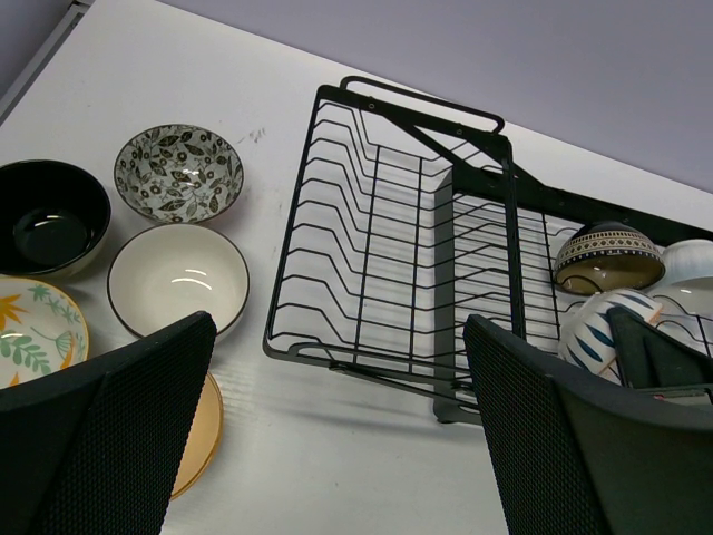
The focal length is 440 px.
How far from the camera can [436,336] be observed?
1.545 ft

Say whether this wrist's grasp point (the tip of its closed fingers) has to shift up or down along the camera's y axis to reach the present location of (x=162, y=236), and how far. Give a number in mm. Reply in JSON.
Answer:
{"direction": "up", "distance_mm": 48}

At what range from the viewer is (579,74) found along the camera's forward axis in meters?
0.577

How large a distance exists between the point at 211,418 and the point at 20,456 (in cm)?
30.0

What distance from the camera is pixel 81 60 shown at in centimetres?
51.1

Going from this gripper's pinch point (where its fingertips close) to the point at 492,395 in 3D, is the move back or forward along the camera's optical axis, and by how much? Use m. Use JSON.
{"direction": "back", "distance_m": 0.028}

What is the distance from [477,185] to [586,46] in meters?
0.228

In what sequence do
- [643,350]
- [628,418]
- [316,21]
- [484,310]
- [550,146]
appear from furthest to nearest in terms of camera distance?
1. [550,146]
2. [316,21]
3. [484,310]
4. [643,350]
5. [628,418]

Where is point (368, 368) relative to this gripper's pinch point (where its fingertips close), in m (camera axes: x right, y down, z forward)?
(0.015, 0.053, 0.167)

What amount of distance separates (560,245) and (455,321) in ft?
0.644

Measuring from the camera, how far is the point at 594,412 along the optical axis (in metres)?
0.070

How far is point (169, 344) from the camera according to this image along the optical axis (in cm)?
11.5

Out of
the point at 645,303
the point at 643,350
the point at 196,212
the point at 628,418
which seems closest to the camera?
the point at 628,418

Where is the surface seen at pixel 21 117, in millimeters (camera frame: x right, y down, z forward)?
(-358, -164, 462)

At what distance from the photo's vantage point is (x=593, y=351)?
40.2 cm

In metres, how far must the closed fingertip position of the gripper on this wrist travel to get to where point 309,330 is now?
0.301

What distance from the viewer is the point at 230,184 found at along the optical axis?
0.458 metres

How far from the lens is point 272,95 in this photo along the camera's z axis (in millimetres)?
565

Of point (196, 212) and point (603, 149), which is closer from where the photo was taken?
point (196, 212)

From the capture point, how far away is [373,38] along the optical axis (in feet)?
1.913

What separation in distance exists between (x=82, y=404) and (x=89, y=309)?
1.220 feet

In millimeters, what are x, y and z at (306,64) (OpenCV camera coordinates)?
(-67, -288, 605)

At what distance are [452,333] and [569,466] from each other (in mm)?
385

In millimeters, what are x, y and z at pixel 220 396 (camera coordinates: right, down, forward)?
(-105, 98, 338)

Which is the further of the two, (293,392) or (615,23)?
(615,23)

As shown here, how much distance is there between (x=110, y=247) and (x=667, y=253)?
0.624 metres

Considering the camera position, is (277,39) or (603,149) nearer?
(277,39)
